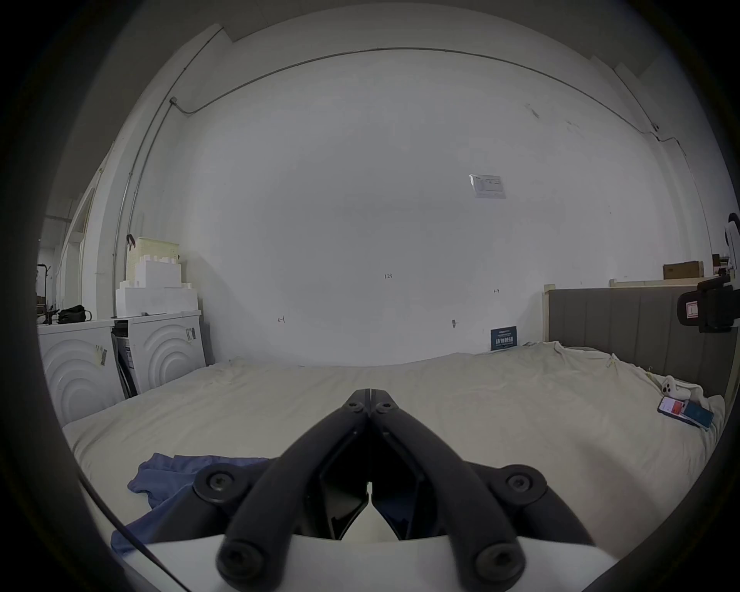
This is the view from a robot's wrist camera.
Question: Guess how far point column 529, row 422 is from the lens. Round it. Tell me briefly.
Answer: Its depth is about 40 cm.

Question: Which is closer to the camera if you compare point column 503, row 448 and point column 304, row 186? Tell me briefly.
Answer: Going with point column 503, row 448.

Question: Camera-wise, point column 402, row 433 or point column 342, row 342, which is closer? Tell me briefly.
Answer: Should be point column 402, row 433.

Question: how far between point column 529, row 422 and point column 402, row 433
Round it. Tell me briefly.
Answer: They're about 58 cm apart.

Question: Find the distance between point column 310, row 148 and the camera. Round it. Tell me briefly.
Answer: It's 120 cm away.

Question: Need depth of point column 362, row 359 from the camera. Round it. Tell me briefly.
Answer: It's roughly 117 cm from the lens.

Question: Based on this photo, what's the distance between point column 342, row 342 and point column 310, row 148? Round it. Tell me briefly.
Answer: That's roughly 127 cm.

